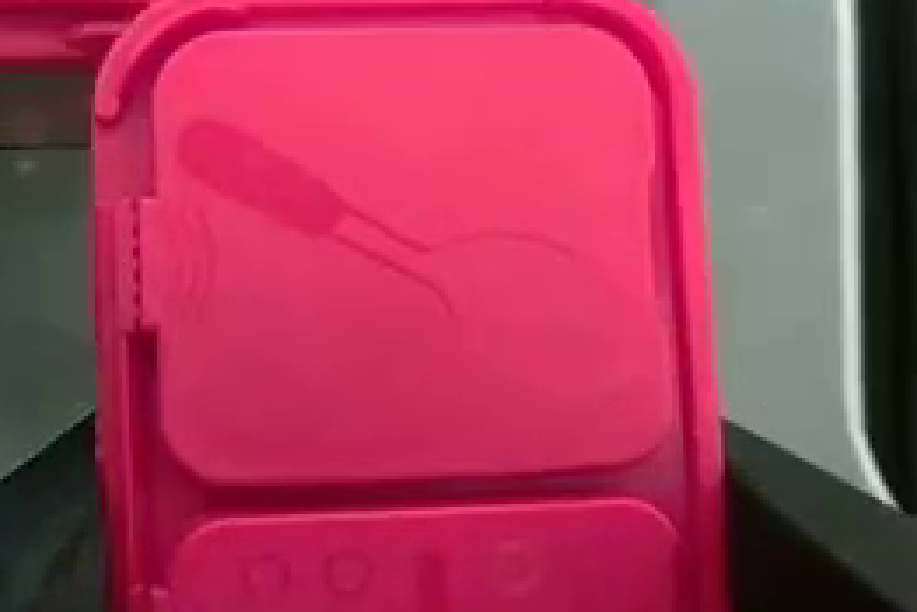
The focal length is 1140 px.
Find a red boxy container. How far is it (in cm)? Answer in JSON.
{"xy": [414, 428], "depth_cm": 8.7}
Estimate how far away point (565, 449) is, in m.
0.088
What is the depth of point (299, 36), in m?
0.090
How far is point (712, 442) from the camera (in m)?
0.089
